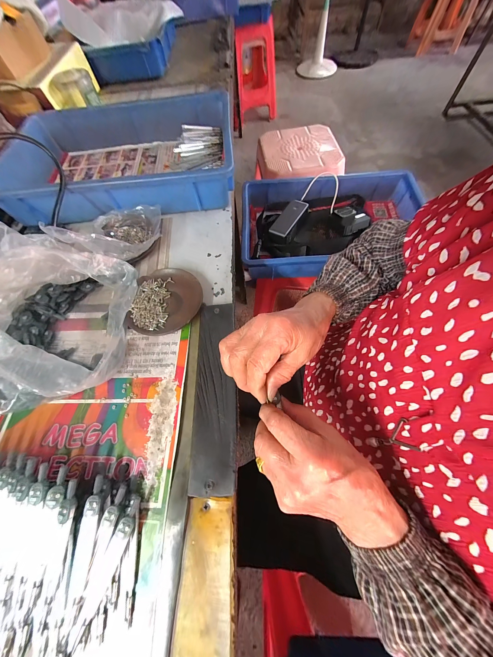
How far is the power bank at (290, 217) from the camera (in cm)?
55.3
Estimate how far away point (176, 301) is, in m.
0.32
